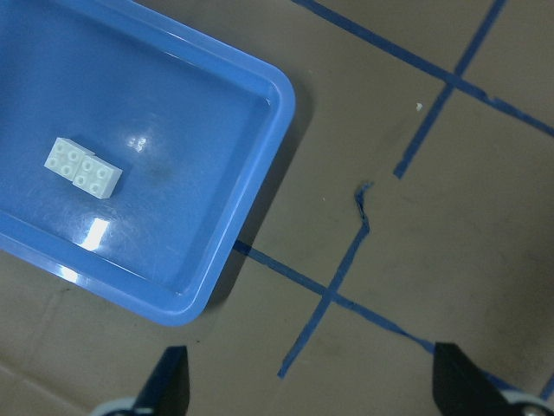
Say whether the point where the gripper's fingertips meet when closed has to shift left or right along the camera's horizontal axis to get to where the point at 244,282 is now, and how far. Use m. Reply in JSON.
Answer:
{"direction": "left", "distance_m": 0.046}

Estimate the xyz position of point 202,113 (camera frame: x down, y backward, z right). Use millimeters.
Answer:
(-92, -396, -75)

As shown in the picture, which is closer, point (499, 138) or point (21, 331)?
point (499, 138)

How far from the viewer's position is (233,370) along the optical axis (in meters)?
0.41

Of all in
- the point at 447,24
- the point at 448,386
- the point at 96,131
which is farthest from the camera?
the point at 96,131

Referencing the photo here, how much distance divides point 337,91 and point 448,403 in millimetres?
307

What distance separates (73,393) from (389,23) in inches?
19.52

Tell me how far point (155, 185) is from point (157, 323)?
0.470 feet

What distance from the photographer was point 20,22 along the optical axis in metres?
0.40

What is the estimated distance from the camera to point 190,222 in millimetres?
406

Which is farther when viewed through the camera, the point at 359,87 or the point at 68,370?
the point at 68,370

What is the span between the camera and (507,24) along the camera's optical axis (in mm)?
368

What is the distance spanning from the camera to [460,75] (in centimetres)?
37.5

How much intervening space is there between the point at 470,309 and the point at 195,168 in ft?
1.00

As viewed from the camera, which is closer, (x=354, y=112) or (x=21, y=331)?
(x=354, y=112)

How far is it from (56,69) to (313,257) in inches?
12.57

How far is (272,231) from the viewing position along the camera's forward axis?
1.311ft

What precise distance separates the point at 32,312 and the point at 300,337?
0.936 ft

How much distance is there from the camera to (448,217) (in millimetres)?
386

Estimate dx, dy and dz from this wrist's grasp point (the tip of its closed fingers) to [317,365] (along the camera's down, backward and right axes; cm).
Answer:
(10.1, -24.7, 2.7)

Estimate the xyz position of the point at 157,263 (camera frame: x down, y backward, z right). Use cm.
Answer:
(5.6, -41.1, -12.3)

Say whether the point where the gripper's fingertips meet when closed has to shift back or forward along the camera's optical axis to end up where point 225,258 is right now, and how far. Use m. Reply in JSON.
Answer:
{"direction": "forward", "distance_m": 0.215}

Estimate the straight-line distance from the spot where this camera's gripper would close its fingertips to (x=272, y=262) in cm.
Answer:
24.2

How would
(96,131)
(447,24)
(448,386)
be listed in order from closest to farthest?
1. (448,386)
2. (447,24)
3. (96,131)

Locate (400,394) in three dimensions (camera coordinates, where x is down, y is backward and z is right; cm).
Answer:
(18.8, -40.4, 12.2)

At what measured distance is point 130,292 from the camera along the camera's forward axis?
394mm

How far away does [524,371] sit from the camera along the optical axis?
39.4 centimetres
